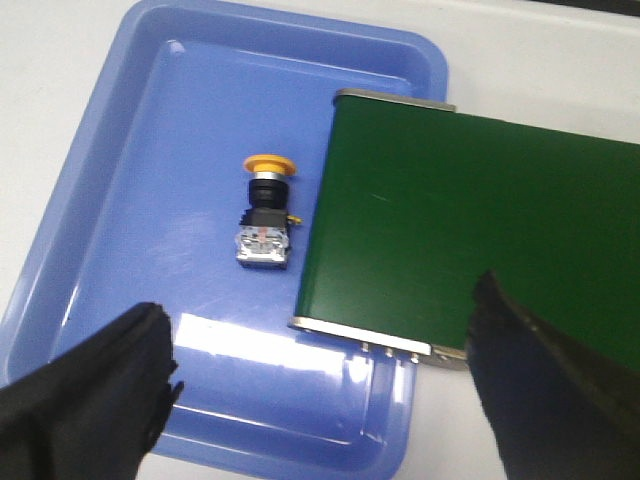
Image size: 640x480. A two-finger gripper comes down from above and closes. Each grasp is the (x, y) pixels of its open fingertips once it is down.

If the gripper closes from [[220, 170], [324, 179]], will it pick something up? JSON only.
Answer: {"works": true}

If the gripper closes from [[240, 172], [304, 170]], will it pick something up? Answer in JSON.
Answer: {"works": true}

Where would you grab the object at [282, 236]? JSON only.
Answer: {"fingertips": [[250, 276], [304, 170]]}

